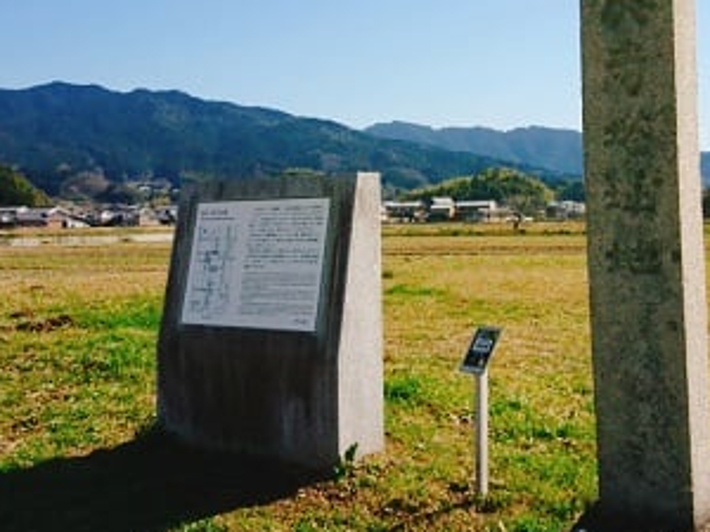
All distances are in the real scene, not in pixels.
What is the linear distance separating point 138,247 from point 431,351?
191 ft

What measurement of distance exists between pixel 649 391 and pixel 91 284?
740 inches

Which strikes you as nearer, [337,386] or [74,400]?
[337,386]

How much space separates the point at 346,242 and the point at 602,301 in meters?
2.69

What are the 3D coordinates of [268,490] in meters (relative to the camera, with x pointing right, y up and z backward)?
(-0.68, -1.79, -7.38)

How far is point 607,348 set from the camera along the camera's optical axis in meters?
5.50

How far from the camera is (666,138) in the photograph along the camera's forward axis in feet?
16.6

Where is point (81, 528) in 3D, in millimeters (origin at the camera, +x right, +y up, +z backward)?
(-2036, -1947, -6966)

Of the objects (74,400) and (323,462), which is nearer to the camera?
(323,462)

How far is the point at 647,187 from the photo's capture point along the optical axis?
5.19 metres

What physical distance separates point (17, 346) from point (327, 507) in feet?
24.9

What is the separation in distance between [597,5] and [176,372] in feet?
17.3

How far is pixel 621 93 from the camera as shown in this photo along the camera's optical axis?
5.23 metres

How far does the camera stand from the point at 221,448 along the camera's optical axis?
8295 millimetres

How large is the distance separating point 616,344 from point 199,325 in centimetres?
424

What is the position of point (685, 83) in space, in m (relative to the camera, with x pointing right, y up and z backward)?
(1.95, 1.08, -5.11)

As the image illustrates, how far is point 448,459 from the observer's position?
8.05 m

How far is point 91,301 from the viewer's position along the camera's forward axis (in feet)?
57.4

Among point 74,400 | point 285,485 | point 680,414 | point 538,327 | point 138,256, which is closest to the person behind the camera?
point 680,414

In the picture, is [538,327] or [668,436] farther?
[538,327]

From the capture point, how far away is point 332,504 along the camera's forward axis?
7051 mm

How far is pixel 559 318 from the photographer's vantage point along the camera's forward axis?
1831 cm

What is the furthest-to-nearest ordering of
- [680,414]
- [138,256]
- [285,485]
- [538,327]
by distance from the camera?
[138,256], [538,327], [285,485], [680,414]
